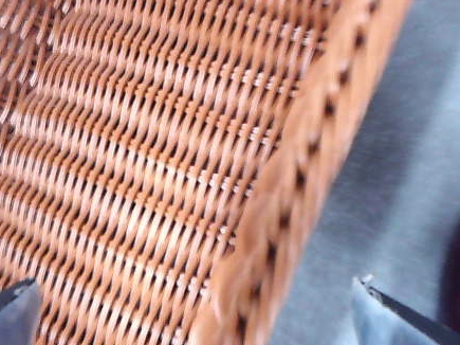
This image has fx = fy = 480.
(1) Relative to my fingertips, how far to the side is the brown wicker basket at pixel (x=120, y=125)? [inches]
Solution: My estimate is 1.5 in to the left.
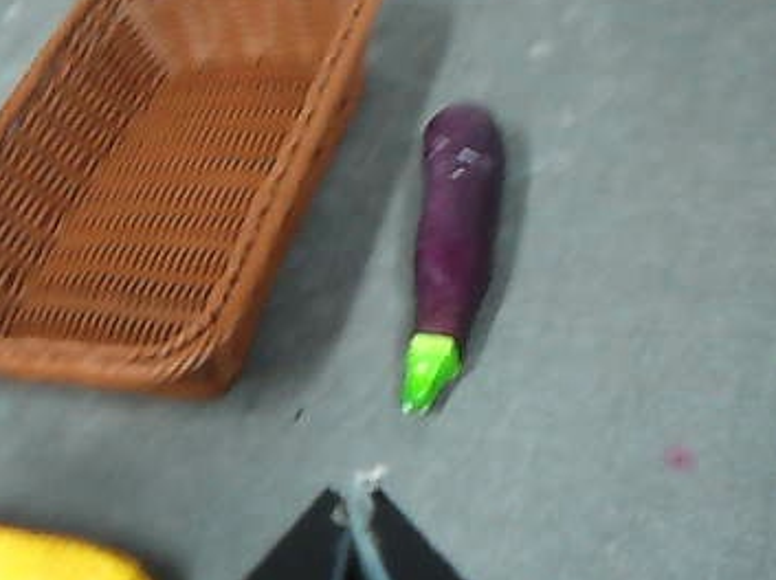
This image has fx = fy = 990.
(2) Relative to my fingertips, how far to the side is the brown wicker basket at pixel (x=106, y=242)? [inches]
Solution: My estimate is 5.4 in to the left.
